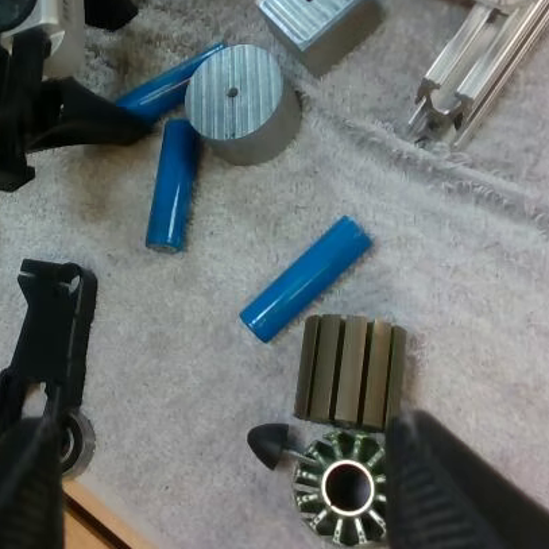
length of the blue cylinder near <336, 251> (centimeters)	6
